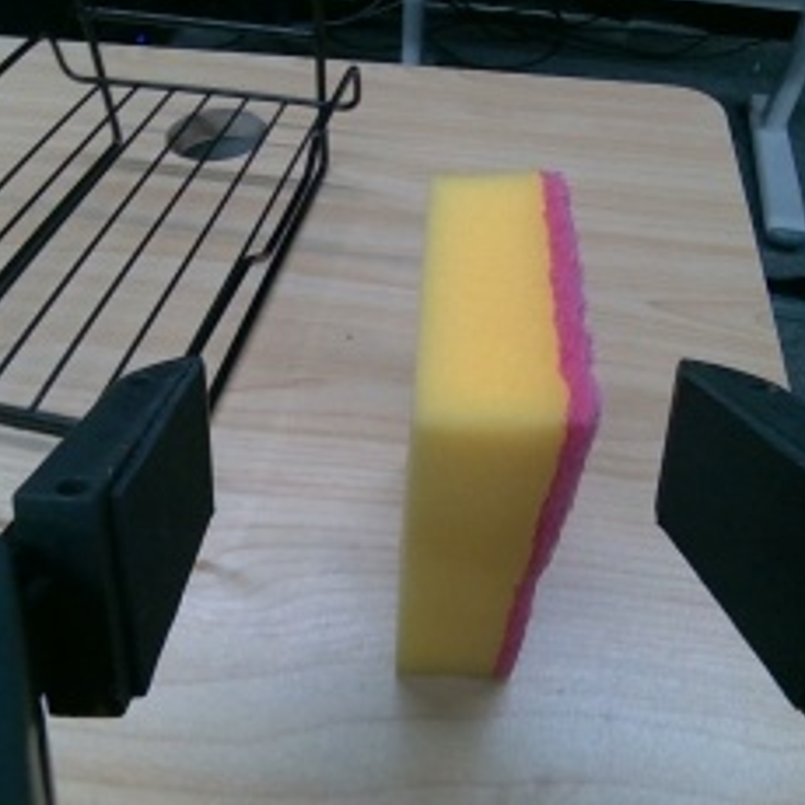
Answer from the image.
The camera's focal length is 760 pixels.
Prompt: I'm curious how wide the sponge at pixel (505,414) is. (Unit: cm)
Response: 2.8cm

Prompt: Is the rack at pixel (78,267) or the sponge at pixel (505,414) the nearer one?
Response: the sponge

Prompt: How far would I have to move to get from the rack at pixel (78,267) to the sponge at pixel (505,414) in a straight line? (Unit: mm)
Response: 246mm

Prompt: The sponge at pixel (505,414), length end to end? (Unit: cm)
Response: 12.1cm

